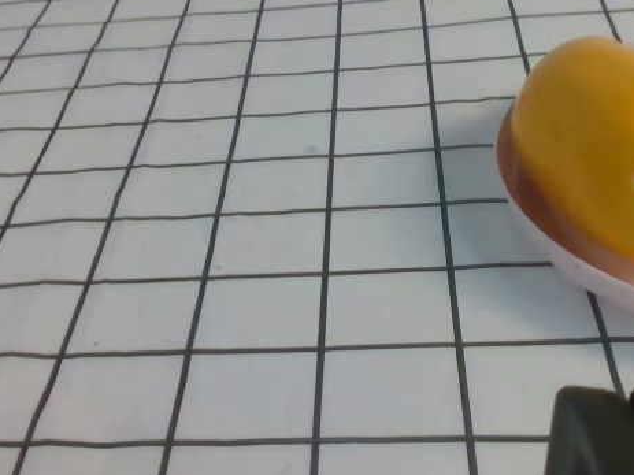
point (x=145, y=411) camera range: 0.28 meters
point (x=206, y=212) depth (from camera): 0.37 meters
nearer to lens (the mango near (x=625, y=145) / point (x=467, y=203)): the mango near (x=625, y=145)
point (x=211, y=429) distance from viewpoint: 0.27 meters
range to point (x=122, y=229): 0.36 meters
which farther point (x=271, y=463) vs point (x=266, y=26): point (x=266, y=26)
